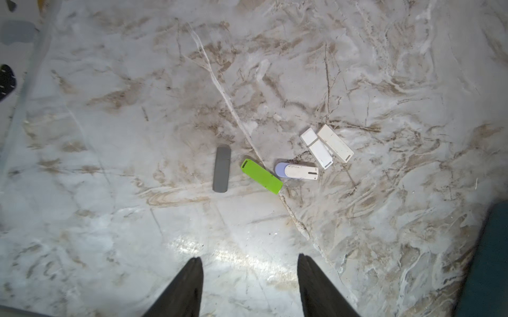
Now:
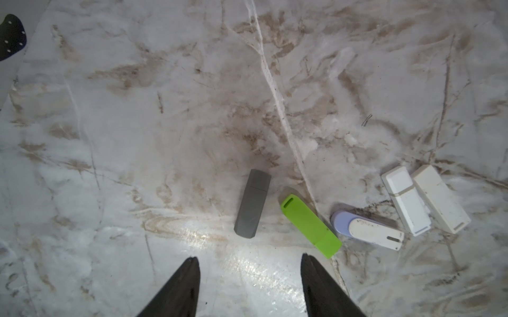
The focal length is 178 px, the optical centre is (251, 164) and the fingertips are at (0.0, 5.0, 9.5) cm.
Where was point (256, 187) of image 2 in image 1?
[222, 158]
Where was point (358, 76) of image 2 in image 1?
[274, 77]
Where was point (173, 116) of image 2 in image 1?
[156, 121]
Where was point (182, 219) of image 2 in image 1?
[175, 191]
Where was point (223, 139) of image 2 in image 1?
[194, 131]
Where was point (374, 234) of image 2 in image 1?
[300, 172]
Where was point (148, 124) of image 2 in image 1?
[138, 130]
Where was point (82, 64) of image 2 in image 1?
[80, 95]
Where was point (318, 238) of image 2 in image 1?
[267, 182]
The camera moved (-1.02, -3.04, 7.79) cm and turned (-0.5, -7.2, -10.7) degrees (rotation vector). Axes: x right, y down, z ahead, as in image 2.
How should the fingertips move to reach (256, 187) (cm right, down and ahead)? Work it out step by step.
Same point in image 1: (222, 158)
Lens distortion: small, but non-square pixels can throw off triangulation
Depth ≈ 14.7 cm
Right of the camera = (x - centre x) * depth / focal length = (256 - 251) * 14.7 / 178 = 0.4 cm
Down from the camera = (y - centre y) * depth / focal length = (187 - 164) * 14.7 / 178 = 1.9 cm
From the fingertips = (right, down, depth) - fingertips = (0.4, 1.9, 14.7) - (0.0, 5.0, 9.5) = (0.4, -3.1, 5.2) cm
Between the fingers? no
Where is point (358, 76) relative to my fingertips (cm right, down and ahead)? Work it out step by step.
Same point in image 1: (274, 77)
Lens distortion: small
With the camera's turn undone = (274, 77) rotated by (0.5, 7.2, 10.7) degrees = (314, 80)
Shift in x = 314 - 358 = -44 px
Pixels from centre = 314 - 251 = 63 px
Depth = (focal length * move right - pixels from centre * move ahead) / shift = (178 * (-1.02) - 63 * 7.79) / (-44) = (-181.56 - 490.77) / (-44) = -672.33 / (-44) = 15.3 cm
Right of the camera ≈ 9.2 cm
Down from the camera ≈ -7.1 cm
From the fingertips = (right, down, depth) - fingertips = (9.2, -7.1, 15.3) - (0.0, 5.0, 9.5) = (9.2, -12.1, 5.8) cm
Between the fingers? no
